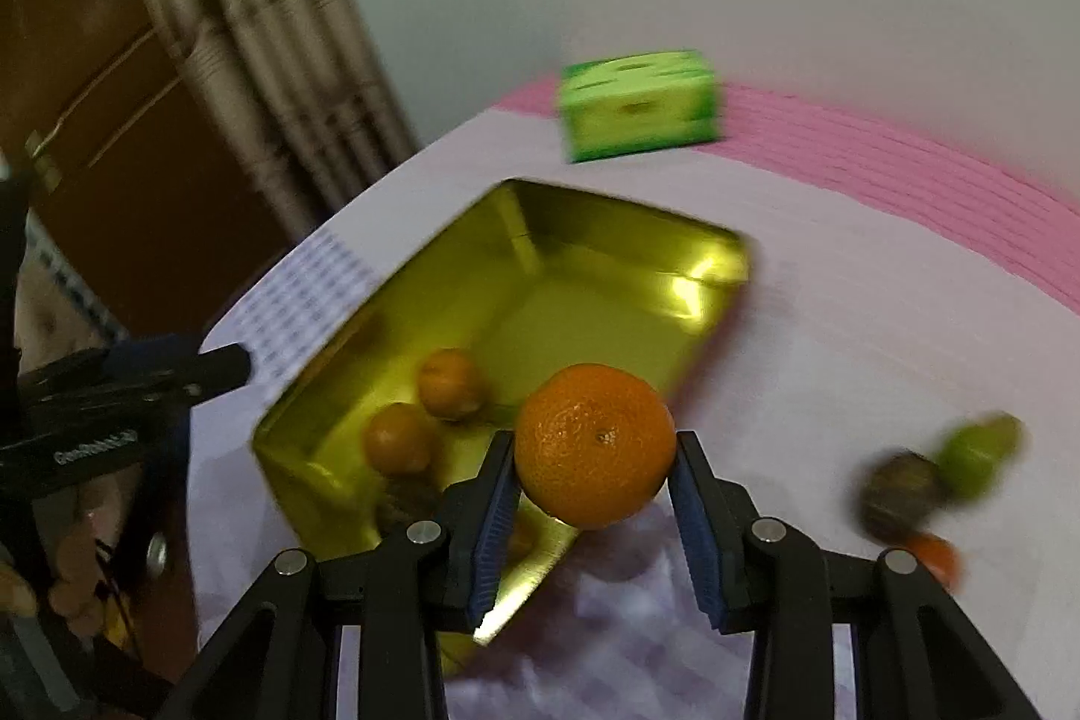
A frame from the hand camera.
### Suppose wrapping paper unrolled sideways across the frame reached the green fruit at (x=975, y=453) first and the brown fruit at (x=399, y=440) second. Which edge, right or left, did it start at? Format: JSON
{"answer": "right"}

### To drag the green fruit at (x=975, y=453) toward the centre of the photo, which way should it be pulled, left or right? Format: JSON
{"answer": "left"}

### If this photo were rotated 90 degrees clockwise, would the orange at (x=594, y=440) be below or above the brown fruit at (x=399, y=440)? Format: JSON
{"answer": "below"}

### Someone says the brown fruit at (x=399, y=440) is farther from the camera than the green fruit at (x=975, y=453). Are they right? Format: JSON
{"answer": "yes"}

